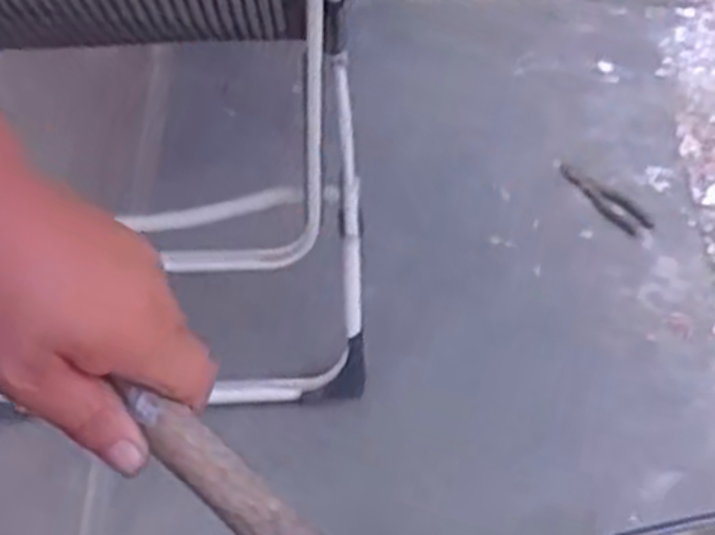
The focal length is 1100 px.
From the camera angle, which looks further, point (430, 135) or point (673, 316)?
point (430, 135)

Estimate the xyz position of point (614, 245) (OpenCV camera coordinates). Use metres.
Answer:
(0.362, -0.031, 1.542)

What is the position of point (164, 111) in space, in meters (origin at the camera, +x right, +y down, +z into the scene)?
(-0.305, -0.247, 1.754)

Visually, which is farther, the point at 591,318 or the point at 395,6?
the point at 395,6

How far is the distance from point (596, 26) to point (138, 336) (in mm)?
1517

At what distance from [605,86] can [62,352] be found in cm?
145.2

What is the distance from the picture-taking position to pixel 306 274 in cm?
132.0

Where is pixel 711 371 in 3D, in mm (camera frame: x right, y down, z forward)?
(461, 135, 1421)

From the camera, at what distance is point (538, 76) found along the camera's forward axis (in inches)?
68.74

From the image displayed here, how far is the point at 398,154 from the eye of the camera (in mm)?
1609

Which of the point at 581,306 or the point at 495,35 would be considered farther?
the point at 495,35

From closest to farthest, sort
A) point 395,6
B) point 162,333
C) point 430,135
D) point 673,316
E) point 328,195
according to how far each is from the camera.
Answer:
point 162,333 < point 328,195 < point 673,316 < point 430,135 < point 395,6

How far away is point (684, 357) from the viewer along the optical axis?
1.440 meters

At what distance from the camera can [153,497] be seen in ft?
4.245

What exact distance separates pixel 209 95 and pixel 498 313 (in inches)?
23.42

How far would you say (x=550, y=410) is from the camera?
1.408 meters

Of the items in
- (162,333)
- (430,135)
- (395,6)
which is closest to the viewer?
(162,333)

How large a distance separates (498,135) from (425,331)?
359 millimetres

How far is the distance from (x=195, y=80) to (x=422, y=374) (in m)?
0.624

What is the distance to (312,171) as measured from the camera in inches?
50.36

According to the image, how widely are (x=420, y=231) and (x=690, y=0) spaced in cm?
68.3

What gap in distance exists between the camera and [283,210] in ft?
4.222

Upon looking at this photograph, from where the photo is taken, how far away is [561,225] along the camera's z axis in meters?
1.565
